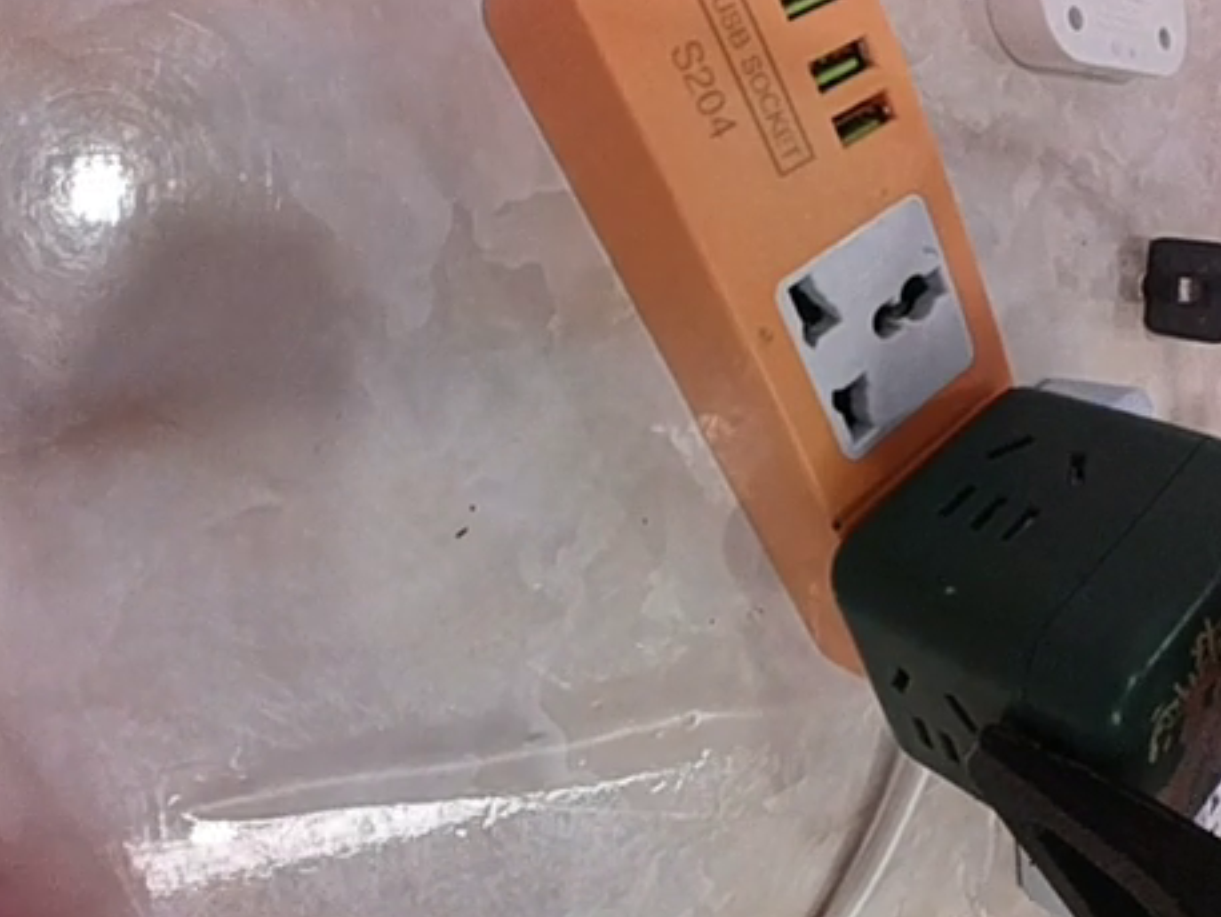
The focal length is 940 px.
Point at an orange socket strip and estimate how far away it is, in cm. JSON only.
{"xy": [713, 78], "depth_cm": 12.1}
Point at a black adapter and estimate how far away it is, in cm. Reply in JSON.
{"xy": [1075, 579], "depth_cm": 12.5}
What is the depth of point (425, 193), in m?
0.131
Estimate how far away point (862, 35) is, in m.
0.131
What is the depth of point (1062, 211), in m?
0.217
